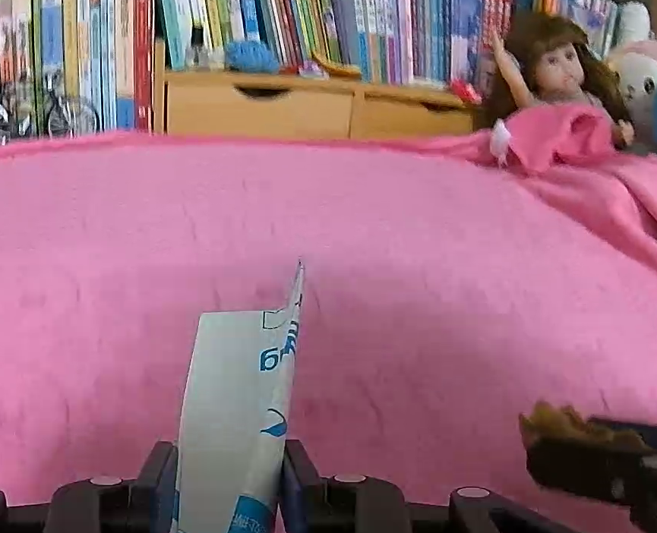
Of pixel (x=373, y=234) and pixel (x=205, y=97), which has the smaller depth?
pixel (x=373, y=234)
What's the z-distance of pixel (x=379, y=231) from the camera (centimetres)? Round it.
about 46 cm
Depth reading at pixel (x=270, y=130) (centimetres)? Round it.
about 70 cm
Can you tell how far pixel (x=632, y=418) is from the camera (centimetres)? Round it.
about 28 cm
